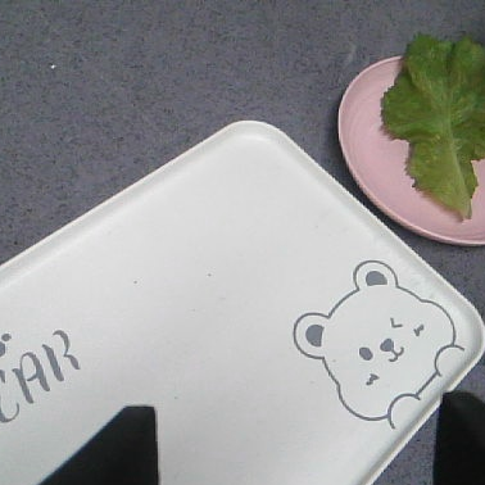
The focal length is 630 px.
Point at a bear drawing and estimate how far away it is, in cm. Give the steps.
Location: (380, 343)
Edges: (335, 304), (426, 387)
Apparent size = √((426 − 335)² + (387 − 304)²) = 123 px
Actual size ≈ 8.8 cm
Depth = focal length × actual size ÷ apparent size = 630 × 8.8 ÷ 123 = 45.1 cm
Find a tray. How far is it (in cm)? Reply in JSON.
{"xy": [232, 295], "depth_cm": 45.6}
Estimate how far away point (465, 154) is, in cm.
55.4
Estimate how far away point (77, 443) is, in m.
0.389
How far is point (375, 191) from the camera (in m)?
0.517
